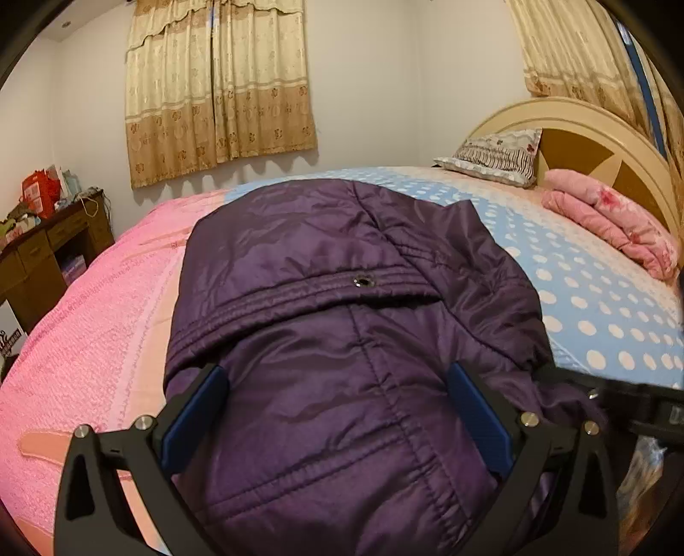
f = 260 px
<question>Looking at this photo, is the spot at pixel (354, 144) farther from the camera than the spot at pixel (299, 294)?</question>
<answer>Yes.</answer>
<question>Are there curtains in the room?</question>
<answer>Yes, there are patterned curtains hanging in the room.</answer>
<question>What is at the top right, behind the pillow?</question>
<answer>It is a curved, cream-coloured headboard.</answer>
<question>Please tell me the depth of the metal snap near (364, 282) as seen from the camera. No need to be exact. Spell it out.</question>
<answer>Fourteen centimetres.</answer>
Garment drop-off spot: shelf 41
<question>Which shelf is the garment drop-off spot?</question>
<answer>The garment drop-off spot is shelf 41.</answer>
<question>How far into the scene is the spot at pixel (473, 355), counting from the camera? No need to be exact. Spell it out.</question>
<answer>Twelve centimetres.</answer>
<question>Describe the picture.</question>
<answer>A gripper's two jaws are at a puffy purple garment on a bed with pink and blue polka-dot covers, in a bedroom with patterned curtains and a wooden desk.</answer>
